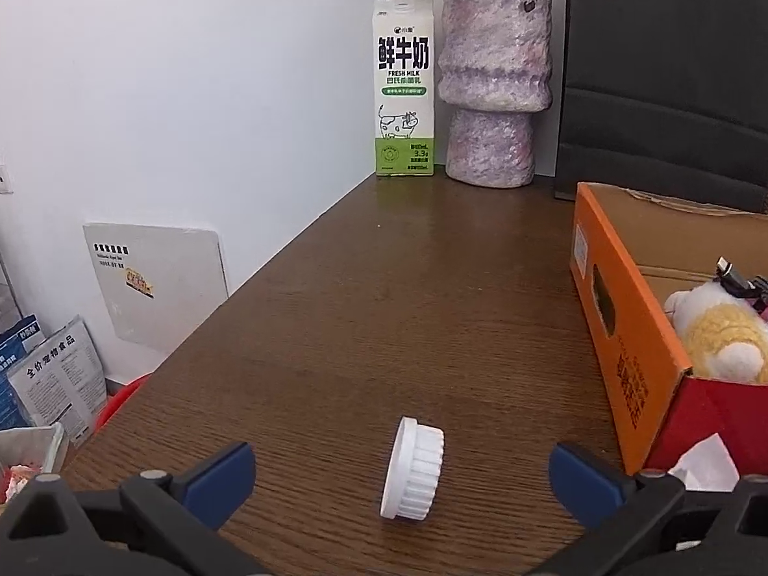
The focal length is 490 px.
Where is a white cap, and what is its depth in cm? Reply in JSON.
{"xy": [411, 468], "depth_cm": 16.8}
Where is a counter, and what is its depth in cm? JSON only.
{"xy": [407, 294], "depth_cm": 33.9}
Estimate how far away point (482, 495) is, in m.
0.198
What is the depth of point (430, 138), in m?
0.553
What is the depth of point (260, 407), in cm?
24.5
